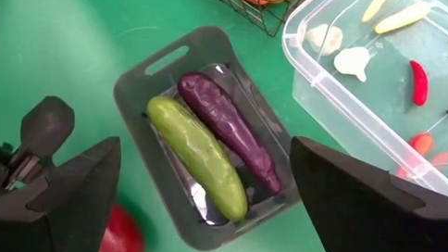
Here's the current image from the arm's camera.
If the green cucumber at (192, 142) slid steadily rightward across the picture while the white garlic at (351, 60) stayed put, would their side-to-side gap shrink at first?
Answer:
yes
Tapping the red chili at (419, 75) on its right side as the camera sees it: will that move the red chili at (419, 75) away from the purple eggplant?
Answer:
no
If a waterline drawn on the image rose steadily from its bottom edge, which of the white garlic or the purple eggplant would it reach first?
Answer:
the purple eggplant
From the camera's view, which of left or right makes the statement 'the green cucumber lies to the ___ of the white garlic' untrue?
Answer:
right
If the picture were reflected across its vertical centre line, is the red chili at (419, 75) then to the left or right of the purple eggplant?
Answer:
left
